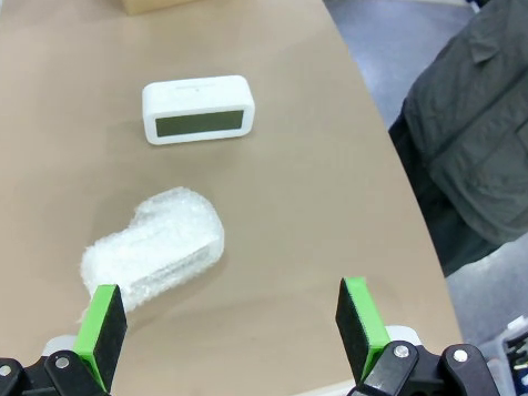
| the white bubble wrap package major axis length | 15 cm |
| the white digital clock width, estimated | 8 cm |
